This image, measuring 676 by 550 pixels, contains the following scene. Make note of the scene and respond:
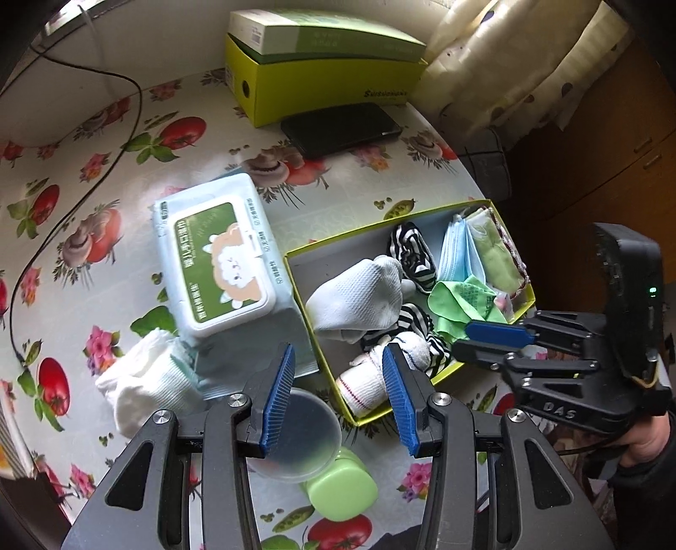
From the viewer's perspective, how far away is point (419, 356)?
18.8cm

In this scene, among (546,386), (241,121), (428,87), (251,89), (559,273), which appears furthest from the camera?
(559,273)

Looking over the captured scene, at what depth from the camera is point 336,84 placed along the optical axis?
0.882 feet

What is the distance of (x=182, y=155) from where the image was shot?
245 mm

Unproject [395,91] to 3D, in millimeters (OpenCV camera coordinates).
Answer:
(94, -309, 326)

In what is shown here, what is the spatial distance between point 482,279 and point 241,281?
231mm

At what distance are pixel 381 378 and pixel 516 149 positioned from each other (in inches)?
37.31

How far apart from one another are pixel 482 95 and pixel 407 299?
435mm

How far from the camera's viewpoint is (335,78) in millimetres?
255

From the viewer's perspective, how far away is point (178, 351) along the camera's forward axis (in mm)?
166

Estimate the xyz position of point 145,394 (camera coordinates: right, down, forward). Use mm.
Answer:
(-134, 77, 134)

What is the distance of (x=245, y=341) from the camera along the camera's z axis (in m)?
0.17

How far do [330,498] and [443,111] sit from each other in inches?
24.30

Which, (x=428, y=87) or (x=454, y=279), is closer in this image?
(x=454, y=279)

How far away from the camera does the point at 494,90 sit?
0.32 m

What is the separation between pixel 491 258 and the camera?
27.1 centimetres

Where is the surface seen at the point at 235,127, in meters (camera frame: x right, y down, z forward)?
(-0.131, -0.202, 0.273)

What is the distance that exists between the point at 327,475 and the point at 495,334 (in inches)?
6.53

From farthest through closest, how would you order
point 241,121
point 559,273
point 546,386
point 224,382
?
point 559,273 > point 241,121 > point 224,382 > point 546,386

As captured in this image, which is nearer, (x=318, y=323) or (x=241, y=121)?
(x=318, y=323)

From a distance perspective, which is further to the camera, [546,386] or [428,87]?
[428,87]

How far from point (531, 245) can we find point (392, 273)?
3.133 ft

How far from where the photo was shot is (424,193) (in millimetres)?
310
